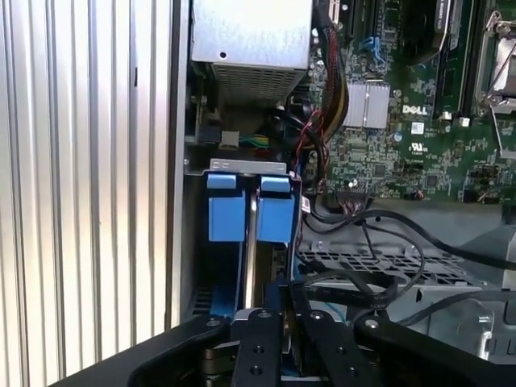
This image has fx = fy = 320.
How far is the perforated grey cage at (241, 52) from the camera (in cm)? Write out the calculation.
Real size ≈ 6.3 cm
Opposite edges: (191, 52), (309, 52)
Apparent size = 309 - 191 = 118 px
Depth = focal length · real size / apparent size = 320 · 6.3 / 118 = 17.1 cm
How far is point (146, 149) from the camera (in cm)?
33.3
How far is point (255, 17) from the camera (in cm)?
16.6
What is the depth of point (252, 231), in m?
0.20
